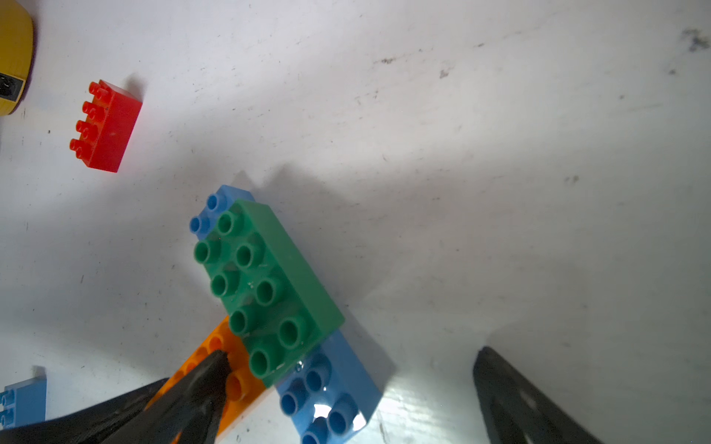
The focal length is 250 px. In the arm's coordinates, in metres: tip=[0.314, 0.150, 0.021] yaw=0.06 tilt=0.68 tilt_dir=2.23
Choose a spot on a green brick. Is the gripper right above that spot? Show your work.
Green brick: at (269, 287)
Spot straight below the gripper: (377, 338)
Offset right in the image ≈ -0.030 m
Offset up in the image ≈ 0.026 m
Image right, in the arm's axes = (cos(yaw), sin(yaw)) = (cos(0.06), sin(0.06)) = (0.998, 0.060)
Image up, in the arm's axes = (-sin(yaw), cos(yaw)) = (-0.060, 0.998)
Move = offset right * image right + offset up * image up = -0.030 * (0.998, 0.060) + 0.026 * (-0.060, 0.998) = (-0.032, 0.024) m
Target = tip + move = (0.314, 0.150) + (-0.032, 0.024) = (0.282, 0.174) m
Distance to move = sqrt((-0.032)^2 + 0.024^2) = 0.040 m
Lined up (within 0.02 m)? 0.040 >= 0.02, so no
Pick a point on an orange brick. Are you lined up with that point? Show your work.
Orange brick: at (237, 383)
Spot straight below the gripper: (377, 338)
Offset right in the image ≈ -0.040 m
Offset up in the image ≈ -0.008 m
Image right, in the arm's axes = (cos(yaw), sin(yaw)) = (cos(0.06), sin(0.06)) = (0.998, 0.060)
Image up, in the arm's axes = (-sin(yaw), cos(yaw)) = (-0.060, 0.998)
Move = offset right * image right + offset up * image up = -0.040 * (0.998, 0.060) + (-0.008) * (-0.060, 0.998) = (-0.039, -0.010) m
Target = tip + move = (0.314, 0.150) + (-0.039, -0.010) = (0.275, 0.140) m
Distance to move = sqrt((-0.039)^2 + (-0.010)^2) = 0.040 m
Lined up (within 0.02 m)? 0.040 >= 0.02, so no
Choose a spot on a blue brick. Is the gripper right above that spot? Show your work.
Blue brick: at (330, 396)
Spot straight below the gripper: (377, 338)
Offset right in the image ≈ -0.012 m
Offset up in the image ≈ -0.017 m
Image right, in the arm's axes = (cos(yaw), sin(yaw)) = (cos(0.06), sin(0.06)) = (0.998, 0.060)
Image up, in the arm's axes = (-sin(yaw), cos(yaw)) = (-0.060, 0.998)
Move = offset right * image right + offset up * image up = -0.012 * (0.998, 0.060) + (-0.017) * (-0.060, 0.998) = (-0.011, -0.018) m
Target = tip + move = (0.314, 0.150) + (-0.011, -0.018) = (0.303, 0.132) m
Distance to move = sqrt((-0.011)^2 + (-0.018)^2) = 0.021 m
Lined up (within 0.02 m)? 0.021 >= 0.02, so no
